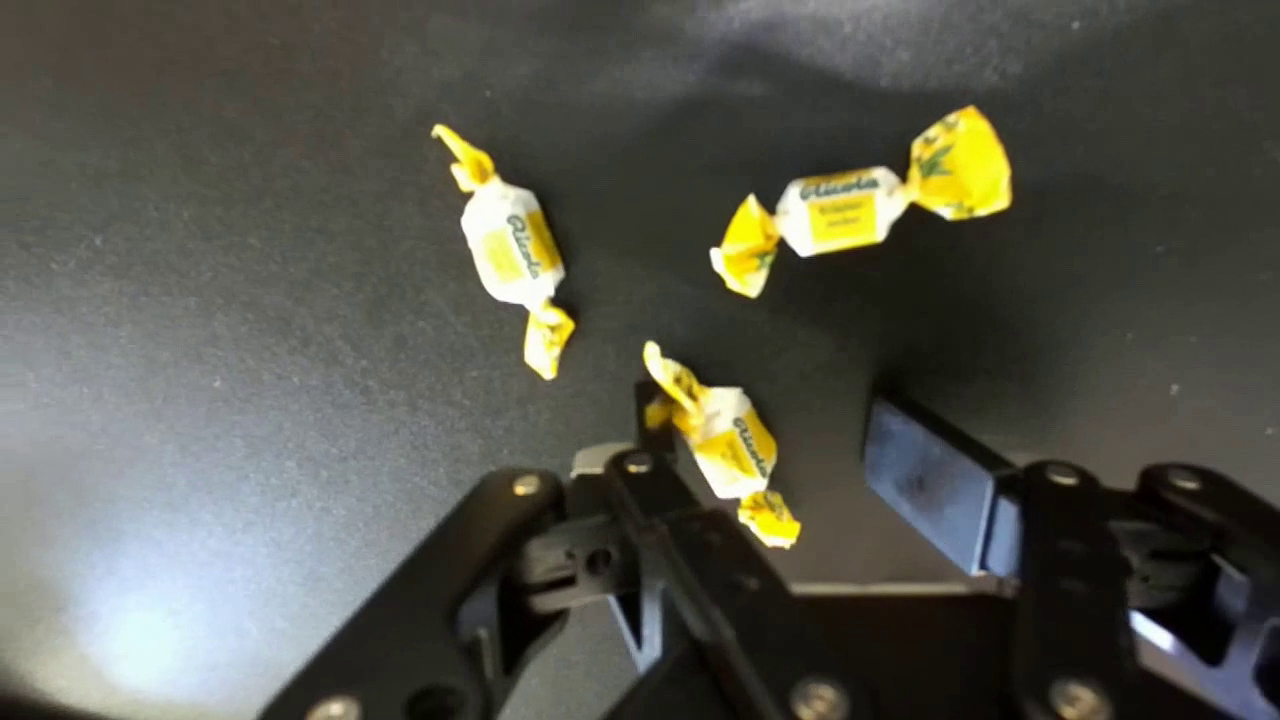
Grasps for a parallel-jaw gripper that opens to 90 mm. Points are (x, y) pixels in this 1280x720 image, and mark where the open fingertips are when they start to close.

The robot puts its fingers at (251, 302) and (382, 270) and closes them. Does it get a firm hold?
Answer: No

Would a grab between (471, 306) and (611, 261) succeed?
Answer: Yes

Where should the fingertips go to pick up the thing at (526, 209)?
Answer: [[453, 273], [602, 222]]

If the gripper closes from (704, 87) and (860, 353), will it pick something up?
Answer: Yes

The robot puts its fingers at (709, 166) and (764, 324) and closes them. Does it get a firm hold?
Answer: Yes

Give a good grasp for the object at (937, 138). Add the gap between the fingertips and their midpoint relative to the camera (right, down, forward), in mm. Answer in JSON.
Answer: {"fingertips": [[818, 113], [880, 289]], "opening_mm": 38, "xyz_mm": [41, -32, 147]}

